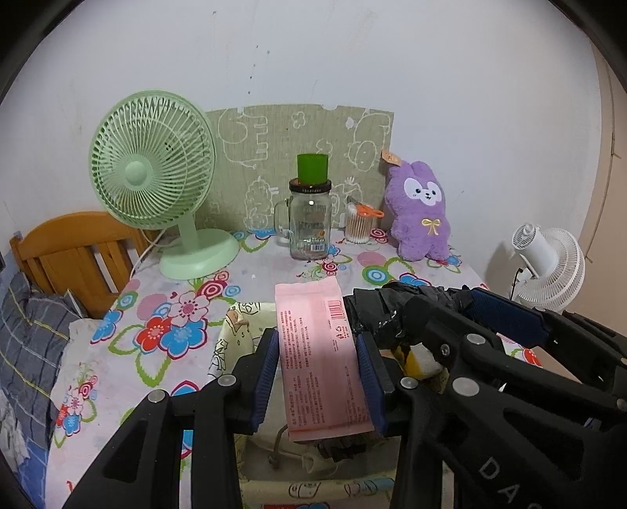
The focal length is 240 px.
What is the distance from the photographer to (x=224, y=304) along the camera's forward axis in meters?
0.346

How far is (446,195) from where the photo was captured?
537 mm

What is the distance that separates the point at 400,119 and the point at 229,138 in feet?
1.216

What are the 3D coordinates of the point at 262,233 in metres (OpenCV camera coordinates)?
(-0.121, -0.092, 0.535)

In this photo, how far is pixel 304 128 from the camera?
1.420 ft

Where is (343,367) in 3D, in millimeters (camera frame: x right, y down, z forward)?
(13, 45, 109)

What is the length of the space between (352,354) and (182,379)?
23.2 centimetres

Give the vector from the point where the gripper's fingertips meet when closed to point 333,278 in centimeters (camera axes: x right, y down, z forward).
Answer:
(1.1, -3.2, 1.6)

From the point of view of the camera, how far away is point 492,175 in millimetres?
499

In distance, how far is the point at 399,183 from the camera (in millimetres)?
447

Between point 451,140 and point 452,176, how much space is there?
0.316 feet

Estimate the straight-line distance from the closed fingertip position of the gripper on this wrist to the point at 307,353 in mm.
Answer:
17

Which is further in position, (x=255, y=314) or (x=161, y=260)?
(x=161, y=260)

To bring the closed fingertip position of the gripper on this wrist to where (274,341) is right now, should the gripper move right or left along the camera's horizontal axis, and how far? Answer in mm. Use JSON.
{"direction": "left", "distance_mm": 20}

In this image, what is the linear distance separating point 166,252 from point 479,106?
814mm

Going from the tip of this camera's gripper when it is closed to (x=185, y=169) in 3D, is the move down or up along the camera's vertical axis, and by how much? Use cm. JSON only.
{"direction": "up", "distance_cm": 17.2}

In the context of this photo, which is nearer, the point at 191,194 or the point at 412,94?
the point at 191,194

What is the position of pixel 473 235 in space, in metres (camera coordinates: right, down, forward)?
(0.474, -0.115, 0.611)

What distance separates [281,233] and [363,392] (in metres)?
0.470

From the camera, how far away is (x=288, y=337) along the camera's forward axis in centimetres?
12.0

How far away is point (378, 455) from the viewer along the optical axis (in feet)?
0.560

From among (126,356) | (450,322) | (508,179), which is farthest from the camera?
(508,179)

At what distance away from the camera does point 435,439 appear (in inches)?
1.70

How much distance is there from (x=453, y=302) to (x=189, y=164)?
1.066 ft

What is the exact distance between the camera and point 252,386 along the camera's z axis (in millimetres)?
76

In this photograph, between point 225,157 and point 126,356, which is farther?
point 225,157

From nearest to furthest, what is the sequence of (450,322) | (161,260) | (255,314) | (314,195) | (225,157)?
(450,322) < (255,314) < (314,195) < (161,260) < (225,157)
